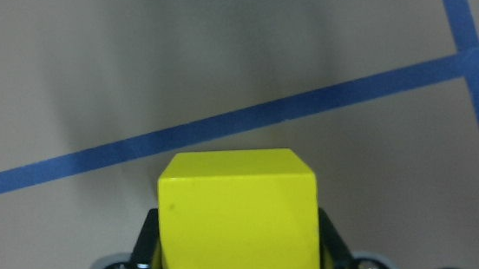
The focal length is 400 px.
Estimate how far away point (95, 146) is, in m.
0.184
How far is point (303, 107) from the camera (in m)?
0.174
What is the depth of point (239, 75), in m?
0.177
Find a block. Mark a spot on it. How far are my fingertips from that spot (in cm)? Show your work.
Where the fingertips would meet: at (234, 230), depth: about 16.0 cm
Block: at (239, 220), depth: about 12.4 cm
Forward = object depth - fingertip depth = 12.4 - 16.0 = -3.6 cm
Right of the fingertips: about -0.2 cm
Down from the fingertips: about -1.6 cm
Total distance = sqrt(forward^2 + right^2 + down^2) = sqrt((-3.6)^2 + (-0.2)^2 + (-1.6)^2) = 3.9 cm
